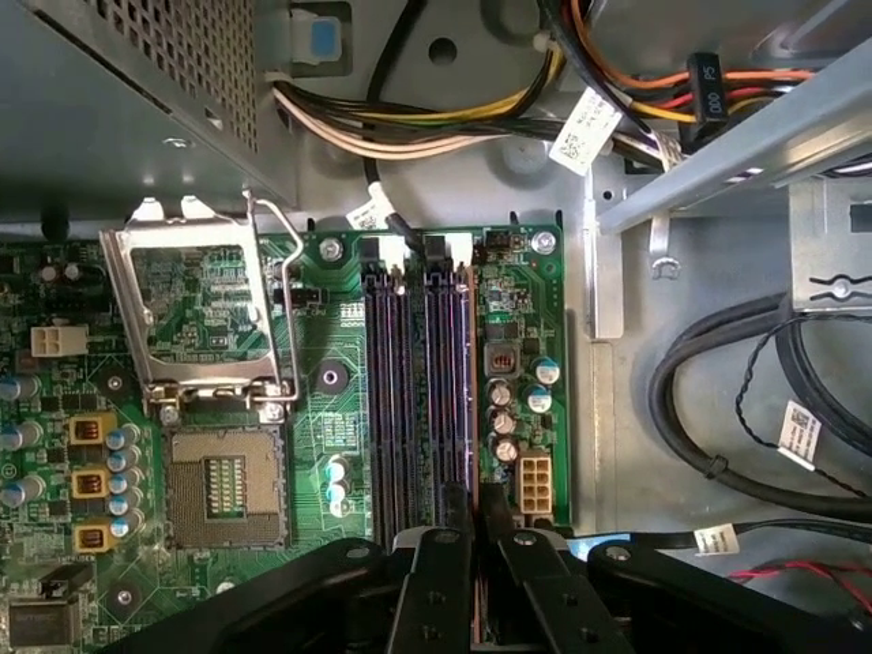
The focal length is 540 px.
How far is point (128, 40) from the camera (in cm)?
8.8
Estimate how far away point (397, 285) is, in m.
0.177
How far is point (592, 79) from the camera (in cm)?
14.3
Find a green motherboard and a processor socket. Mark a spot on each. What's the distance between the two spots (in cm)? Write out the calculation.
Green motherboard: at (327, 451), depth ≈ 18.5 cm
Processor socket: at (222, 483), depth ≈ 18.5 cm
Gap in the image plane ≈ 3.8 cm
Depth gap = 18.5 - 18.5 = 0.0 cm
Straight-line distance = sqrt(gap in the image plane^2 + depth gap^2) = sqrt(3.8^2 + 0.0^2) = 3.8 cm
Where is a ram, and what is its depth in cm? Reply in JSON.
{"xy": [466, 410], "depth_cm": 17.6}
